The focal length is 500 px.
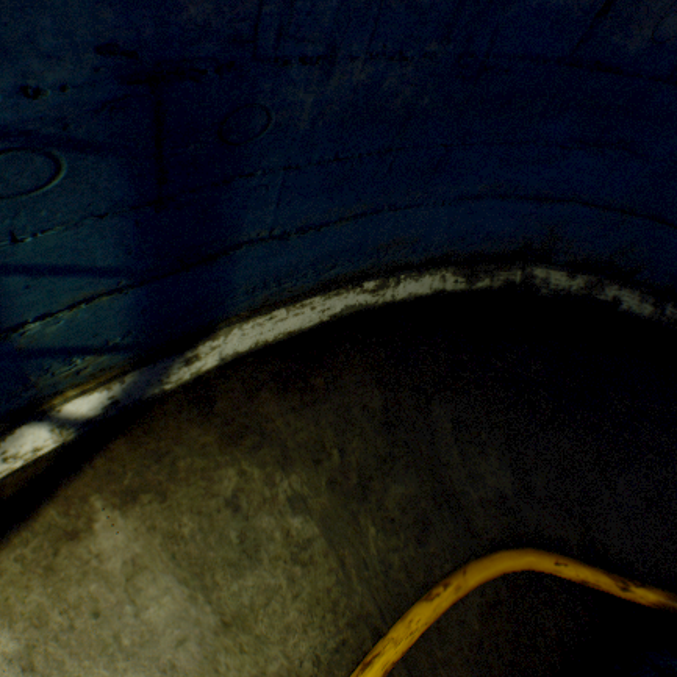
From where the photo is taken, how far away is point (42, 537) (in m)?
1.67

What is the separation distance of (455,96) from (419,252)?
878 millimetres

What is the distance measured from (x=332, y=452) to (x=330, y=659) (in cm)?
63

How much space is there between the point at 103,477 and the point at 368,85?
1.49m

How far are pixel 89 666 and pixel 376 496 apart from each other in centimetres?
96

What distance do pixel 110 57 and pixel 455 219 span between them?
1557mm

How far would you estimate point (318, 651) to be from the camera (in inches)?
66.6

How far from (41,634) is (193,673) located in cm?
43

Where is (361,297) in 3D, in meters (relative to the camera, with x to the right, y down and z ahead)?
(0.12, -0.20, 2.30)

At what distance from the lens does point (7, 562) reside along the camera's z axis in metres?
1.62

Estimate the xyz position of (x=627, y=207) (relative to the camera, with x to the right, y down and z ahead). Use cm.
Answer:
(139, -63, 224)

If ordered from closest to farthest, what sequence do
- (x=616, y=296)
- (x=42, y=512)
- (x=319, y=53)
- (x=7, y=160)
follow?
1. (x=7, y=160)
2. (x=319, y=53)
3. (x=42, y=512)
4. (x=616, y=296)

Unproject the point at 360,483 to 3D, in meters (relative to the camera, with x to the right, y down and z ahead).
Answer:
(0.09, 0.53, 1.97)

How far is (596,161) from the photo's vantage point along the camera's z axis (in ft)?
6.48

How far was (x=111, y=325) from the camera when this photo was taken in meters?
1.55

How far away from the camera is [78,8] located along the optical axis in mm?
764

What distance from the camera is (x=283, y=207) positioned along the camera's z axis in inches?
60.6

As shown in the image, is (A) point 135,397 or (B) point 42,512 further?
(A) point 135,397

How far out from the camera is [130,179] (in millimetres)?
1115

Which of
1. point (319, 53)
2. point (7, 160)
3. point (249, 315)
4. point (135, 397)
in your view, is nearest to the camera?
point (7, 160)

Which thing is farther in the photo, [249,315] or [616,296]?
[616,296]

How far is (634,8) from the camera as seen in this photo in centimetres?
136

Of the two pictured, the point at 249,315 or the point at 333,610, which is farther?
the point at 249,315
